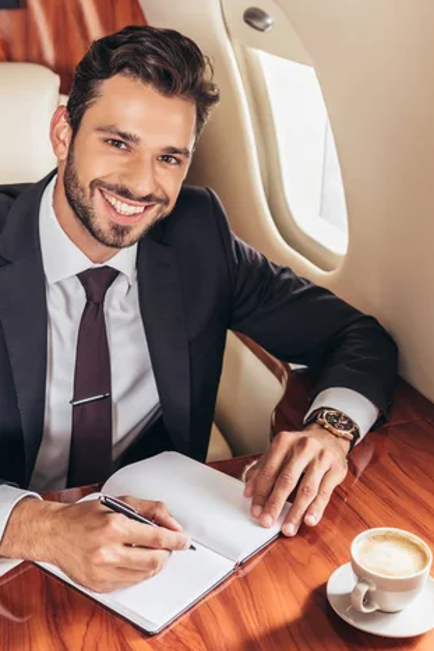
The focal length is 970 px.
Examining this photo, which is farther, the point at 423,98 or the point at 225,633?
the point at 423,98

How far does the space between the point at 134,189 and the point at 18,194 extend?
28 cm

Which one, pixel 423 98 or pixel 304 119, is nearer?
pixel 423 98

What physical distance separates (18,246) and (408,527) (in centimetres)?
86

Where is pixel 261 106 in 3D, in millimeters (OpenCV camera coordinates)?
(128, -628, 2802)

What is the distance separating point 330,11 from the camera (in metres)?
1.97

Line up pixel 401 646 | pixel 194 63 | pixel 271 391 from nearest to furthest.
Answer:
pixel 401 646 → pixel 194 63 → pixel 271 391

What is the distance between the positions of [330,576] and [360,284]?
0.93 m

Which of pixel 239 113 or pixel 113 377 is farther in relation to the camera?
pixel 239 113

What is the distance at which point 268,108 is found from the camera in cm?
278

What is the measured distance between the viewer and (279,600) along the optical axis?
4.59 feet

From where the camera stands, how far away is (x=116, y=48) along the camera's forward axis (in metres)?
1.81

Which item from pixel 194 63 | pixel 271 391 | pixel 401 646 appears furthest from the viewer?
pixel 271 391

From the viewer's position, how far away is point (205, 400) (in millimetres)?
2114

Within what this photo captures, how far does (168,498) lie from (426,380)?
682mm

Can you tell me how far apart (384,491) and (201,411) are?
0.54 metres

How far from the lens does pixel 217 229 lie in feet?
6.79

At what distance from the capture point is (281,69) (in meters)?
2.75

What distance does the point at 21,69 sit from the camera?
281 centimetres

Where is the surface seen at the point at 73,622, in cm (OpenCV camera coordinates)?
(-20, 41, 133)

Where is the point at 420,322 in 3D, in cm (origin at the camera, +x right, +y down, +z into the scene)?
(42, -1, 201)

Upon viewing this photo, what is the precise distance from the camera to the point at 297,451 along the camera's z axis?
1.63m

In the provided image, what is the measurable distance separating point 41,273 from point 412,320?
0.77 metres
